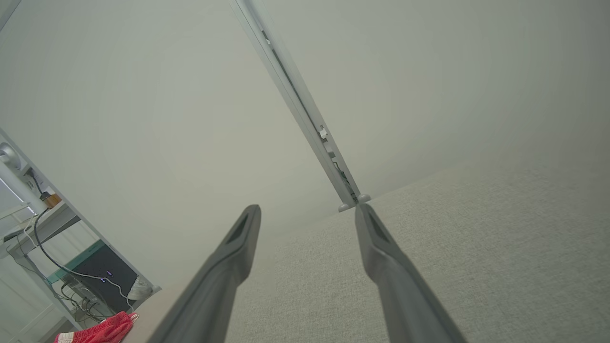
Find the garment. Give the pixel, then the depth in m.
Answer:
(97, 328), 0.479 m

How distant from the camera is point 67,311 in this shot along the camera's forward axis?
1556mm

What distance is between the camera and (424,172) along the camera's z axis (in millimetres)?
718

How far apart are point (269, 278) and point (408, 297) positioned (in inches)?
14.31

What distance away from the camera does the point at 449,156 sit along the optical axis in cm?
68.9

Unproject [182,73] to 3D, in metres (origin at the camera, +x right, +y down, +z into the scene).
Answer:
(-0.352, -0.337, 0.674)

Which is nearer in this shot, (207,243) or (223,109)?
(223,109)

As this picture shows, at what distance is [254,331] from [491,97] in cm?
76.4

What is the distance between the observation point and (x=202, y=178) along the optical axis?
2.676ft

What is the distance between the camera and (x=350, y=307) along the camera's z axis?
0.875 ft

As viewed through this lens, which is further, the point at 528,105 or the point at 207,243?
the point at 207,243

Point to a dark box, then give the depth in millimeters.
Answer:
(114, 269), 1517 millimeters

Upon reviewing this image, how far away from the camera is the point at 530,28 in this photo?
52.4cm

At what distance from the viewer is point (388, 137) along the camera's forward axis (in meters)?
0.690

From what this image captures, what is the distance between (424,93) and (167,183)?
0.872 m

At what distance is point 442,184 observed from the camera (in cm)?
39.2

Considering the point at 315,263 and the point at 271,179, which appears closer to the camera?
the point at 315,263

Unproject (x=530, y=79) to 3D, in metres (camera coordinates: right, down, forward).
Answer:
(0.572, -0.279, 0.570)

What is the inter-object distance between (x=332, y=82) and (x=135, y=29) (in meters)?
0.565
